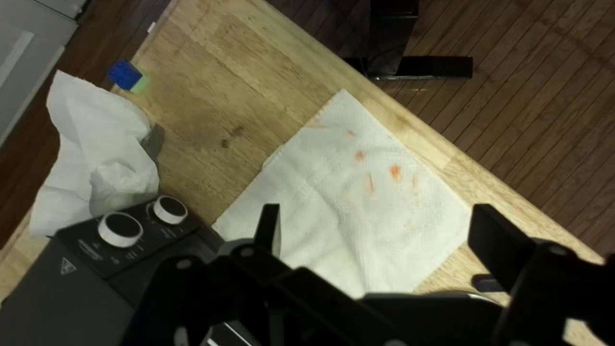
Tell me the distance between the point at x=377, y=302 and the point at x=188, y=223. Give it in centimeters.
approx. 43 cm
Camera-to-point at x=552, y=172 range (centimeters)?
approx. 137 cm
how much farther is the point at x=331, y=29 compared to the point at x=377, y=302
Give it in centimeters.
approx. 134 cm
